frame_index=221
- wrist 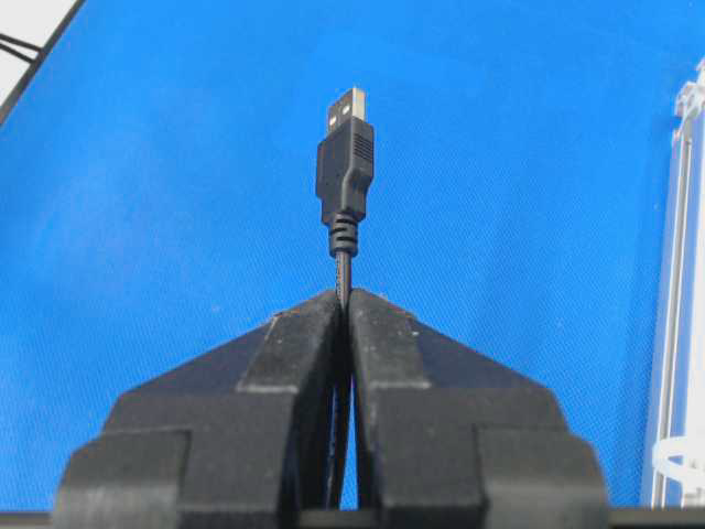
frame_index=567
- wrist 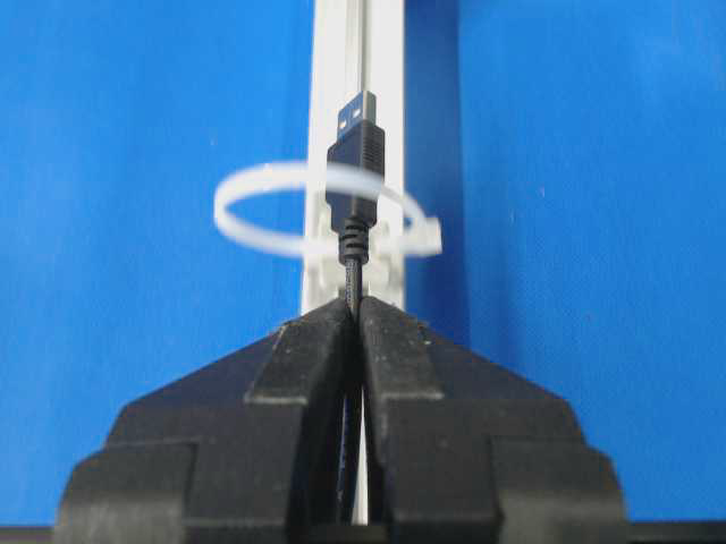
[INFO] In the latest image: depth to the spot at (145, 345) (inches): 9.0
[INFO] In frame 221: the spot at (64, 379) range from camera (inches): 9.5
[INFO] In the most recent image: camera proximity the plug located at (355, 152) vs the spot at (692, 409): plug located at (355, 152)
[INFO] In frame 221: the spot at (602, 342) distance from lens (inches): 9.9
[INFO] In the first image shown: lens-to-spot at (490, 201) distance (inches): 11.0
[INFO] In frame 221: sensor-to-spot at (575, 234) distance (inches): 10.7
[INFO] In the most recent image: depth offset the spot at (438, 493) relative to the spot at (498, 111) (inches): -7.2
